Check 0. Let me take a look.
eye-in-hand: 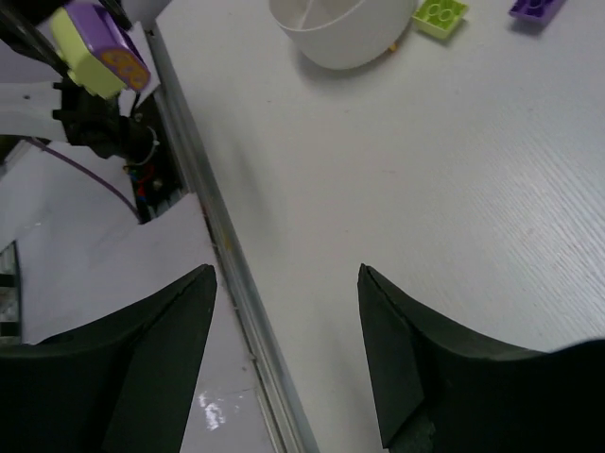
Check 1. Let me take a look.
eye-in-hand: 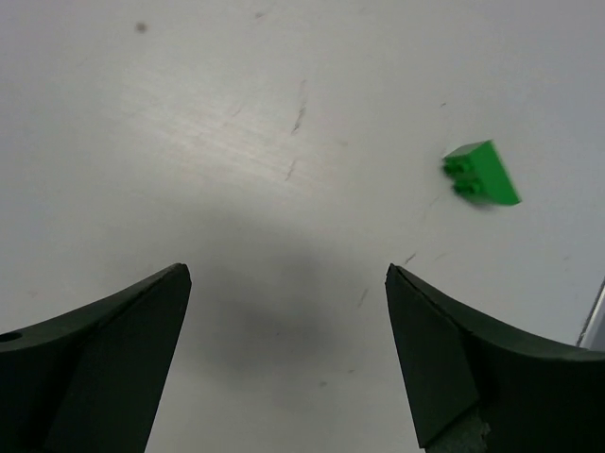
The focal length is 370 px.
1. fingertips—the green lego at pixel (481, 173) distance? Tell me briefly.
Measured from the fingertips, the green lego at pixel (481, 173) is 16.3 cm away.
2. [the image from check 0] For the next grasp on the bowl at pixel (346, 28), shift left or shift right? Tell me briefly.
Relative to the end effector, the bowl at pixel (346, 28) falls on the right.
